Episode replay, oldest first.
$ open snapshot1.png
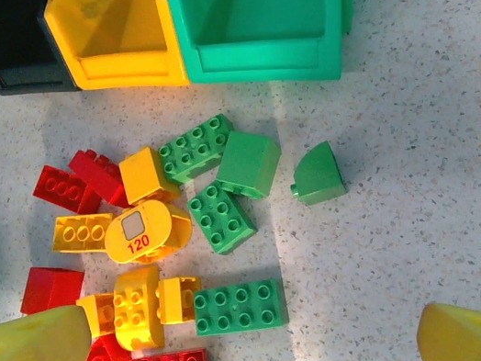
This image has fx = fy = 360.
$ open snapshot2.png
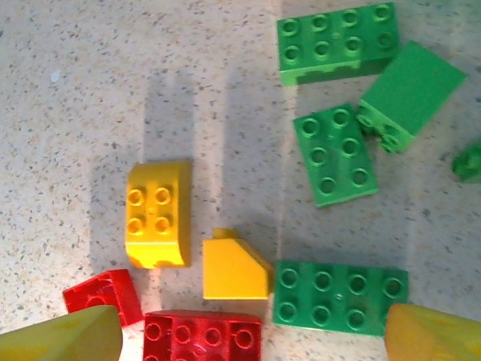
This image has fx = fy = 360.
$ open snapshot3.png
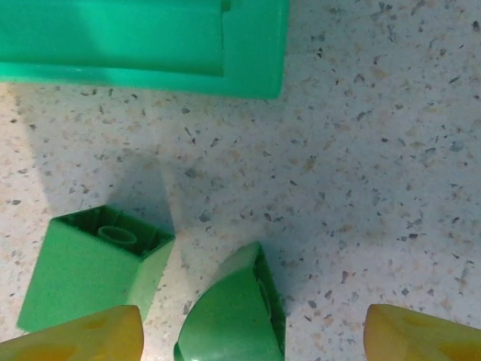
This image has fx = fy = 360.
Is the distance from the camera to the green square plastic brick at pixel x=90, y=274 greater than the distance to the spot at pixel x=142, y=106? no
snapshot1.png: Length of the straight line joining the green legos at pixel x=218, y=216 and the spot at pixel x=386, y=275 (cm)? Around 12.2 cm, point to point.
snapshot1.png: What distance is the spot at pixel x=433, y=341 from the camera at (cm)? Looks like 8.5 cm.
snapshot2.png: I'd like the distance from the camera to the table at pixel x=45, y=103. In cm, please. Depth: 25.3 cm.
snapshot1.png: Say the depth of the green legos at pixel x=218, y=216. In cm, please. It's 26.7 cm away.
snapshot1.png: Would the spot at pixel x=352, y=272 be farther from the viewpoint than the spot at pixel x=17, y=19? no
